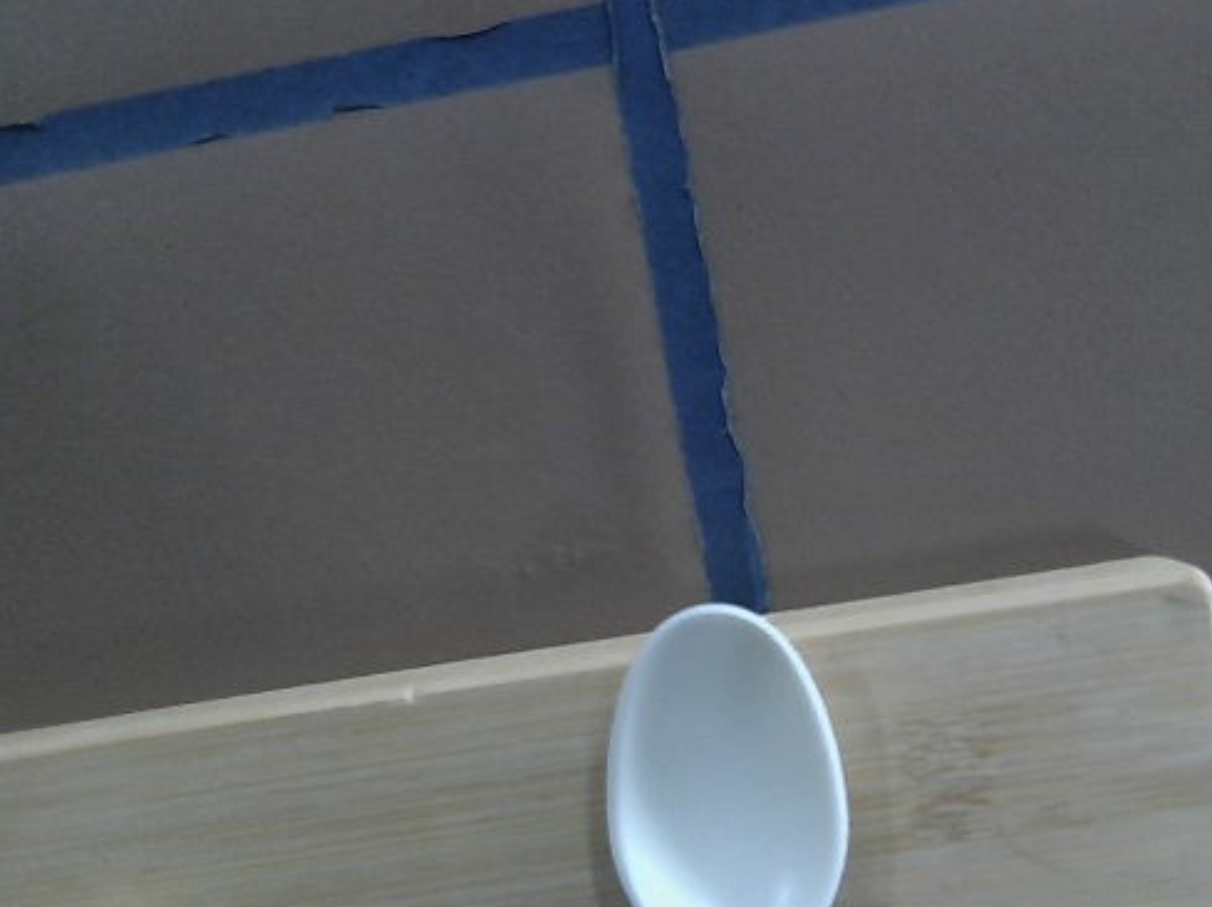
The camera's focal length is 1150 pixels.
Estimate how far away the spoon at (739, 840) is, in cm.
16.1
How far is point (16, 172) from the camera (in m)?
0.188
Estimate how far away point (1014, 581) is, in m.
0.178
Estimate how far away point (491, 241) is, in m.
0.185
